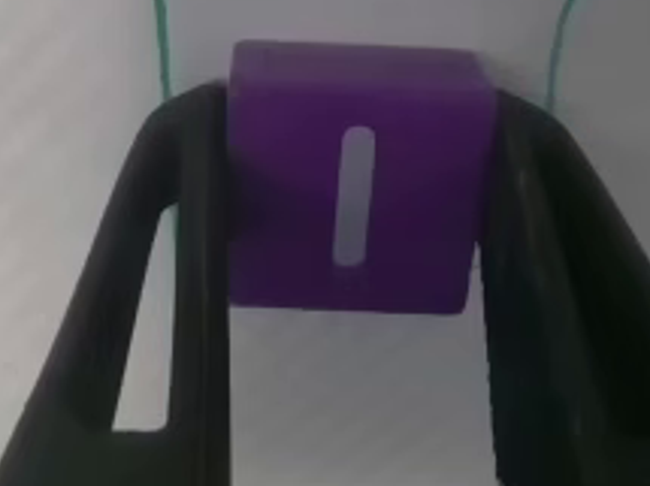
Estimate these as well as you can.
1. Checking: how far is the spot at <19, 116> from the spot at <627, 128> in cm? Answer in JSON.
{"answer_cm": 8}
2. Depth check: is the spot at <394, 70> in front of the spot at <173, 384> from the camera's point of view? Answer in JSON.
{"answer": false}
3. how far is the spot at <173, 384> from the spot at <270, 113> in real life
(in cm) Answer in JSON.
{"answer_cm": 4}
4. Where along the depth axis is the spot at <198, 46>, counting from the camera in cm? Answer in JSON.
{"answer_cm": 12}
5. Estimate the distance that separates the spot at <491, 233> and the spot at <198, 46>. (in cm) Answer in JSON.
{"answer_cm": 4}
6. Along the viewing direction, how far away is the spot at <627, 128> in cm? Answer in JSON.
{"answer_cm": 13}
